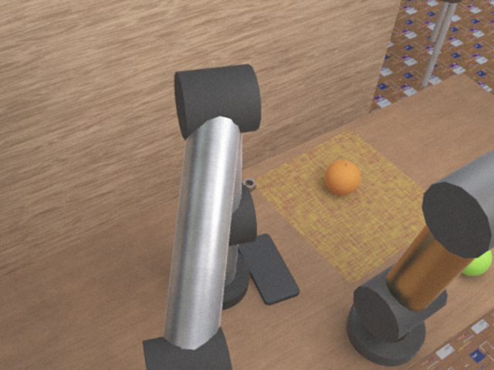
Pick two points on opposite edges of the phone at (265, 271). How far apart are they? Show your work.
Real span ≈ 7.0 cm
Opposite edges: (251, 278), (284, 262)
Span in pixels = √((284 − 251)² + (278 − 262)²) = 37 px
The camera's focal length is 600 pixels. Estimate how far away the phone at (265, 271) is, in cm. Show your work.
Depth = focal length × real span / span in pixels = 600 × 7.0 / 37 = 113.5 cm
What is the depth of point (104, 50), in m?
1.20
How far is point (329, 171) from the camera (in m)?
1.22
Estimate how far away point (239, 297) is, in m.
1.05
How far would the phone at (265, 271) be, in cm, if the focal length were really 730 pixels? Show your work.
Depth = focal length × real span / span in pixels = 730 × 7.0 / 37 = 138.1 cm
